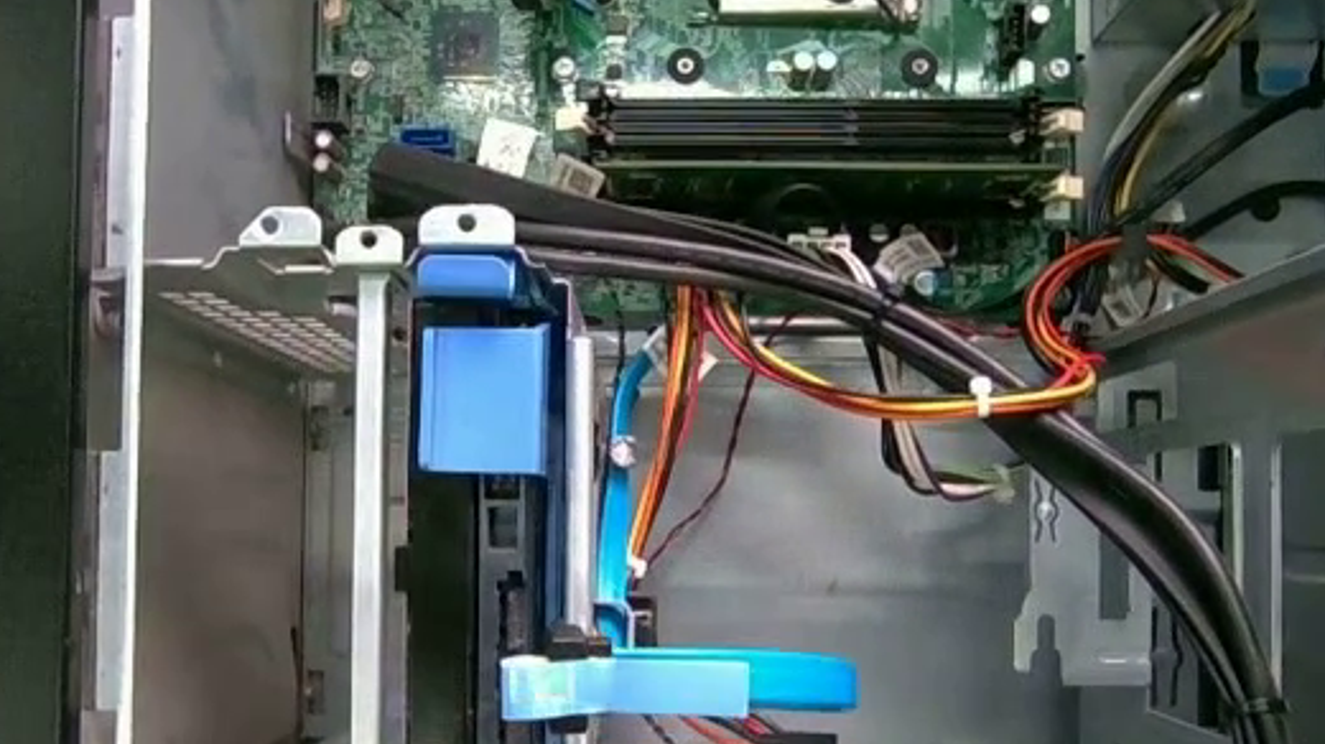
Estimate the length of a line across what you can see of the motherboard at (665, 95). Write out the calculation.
Physical span ~ 24.1 cm
Edge pixels: (317, 95), (1076, 95)
Apparent span = 1076 - 317 = 759 px
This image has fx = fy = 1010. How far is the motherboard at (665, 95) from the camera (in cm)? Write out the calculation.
Depth = focal length * physical span / apparent span = 1010 * 24.1 / 759 = 32.1 cm
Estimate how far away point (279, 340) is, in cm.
26.5
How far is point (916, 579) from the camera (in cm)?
33.2
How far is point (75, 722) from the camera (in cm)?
16.8
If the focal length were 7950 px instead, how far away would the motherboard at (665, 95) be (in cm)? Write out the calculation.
Depth = focal length * physical span / apparent span = 7950 * 24.1 / 759 = 252.4 cm
